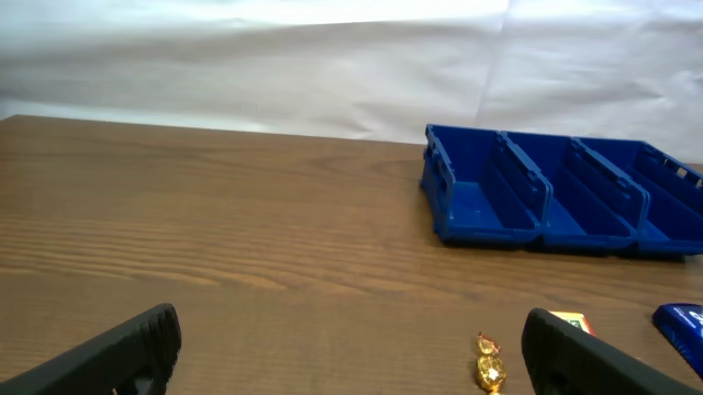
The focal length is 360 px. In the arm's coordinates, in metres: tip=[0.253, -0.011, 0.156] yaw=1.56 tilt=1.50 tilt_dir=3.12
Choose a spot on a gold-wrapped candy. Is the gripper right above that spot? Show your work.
Gold-wrapped candy: pixel (489, 363)
Where the gripper would land: below the picture
Offset right in the picture ≈ 0.113 m
Offset up in the picture ≈ 0.101 m
Picture right, in the arm's axes = (cos(yaw), sin(yaw)) = (cos(1.56), sin(1.56)) = (0.011, 1.000)
Picture up, in the arm's axes = (-sin(yaw), cos(yaw)) = (-1.000, 0.011)
Move = offset right × picture right + offset up × picture up = 0.113 × (0.011, 1.000) + 0.101 × (-1.000, 0.011) = (-0.100, 0.114) m
New position = tip + move = (0.253, -0.011) + (-0.100, 0.114) = (0.153, 0.103) m
Distance to move = √((-0.100)² + 0.114²) = 0.152 m
Lined up (within 0.02 m)? 0.152 ≥ 0.02, so no
